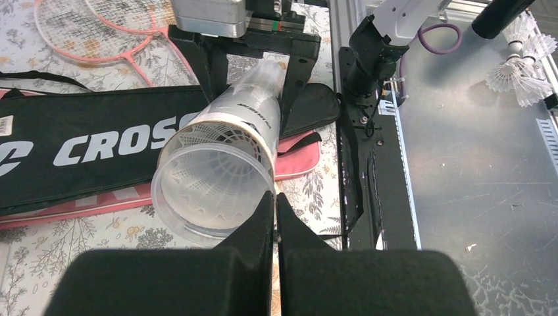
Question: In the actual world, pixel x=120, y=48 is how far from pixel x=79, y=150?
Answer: I get 9.3 inches.

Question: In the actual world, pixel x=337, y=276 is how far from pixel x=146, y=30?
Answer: I get 25.5 inches.

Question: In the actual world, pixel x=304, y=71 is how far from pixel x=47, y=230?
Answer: I get 16.8 inches.

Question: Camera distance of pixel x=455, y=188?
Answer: Approximately 20.6 inches.

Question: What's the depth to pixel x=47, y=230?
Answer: Its depth is about 15.7 inches.

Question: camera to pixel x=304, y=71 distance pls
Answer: I'd estimate 9.1 inches.

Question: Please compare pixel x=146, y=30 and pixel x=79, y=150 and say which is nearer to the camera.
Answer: It's pixel x=79, y=150.

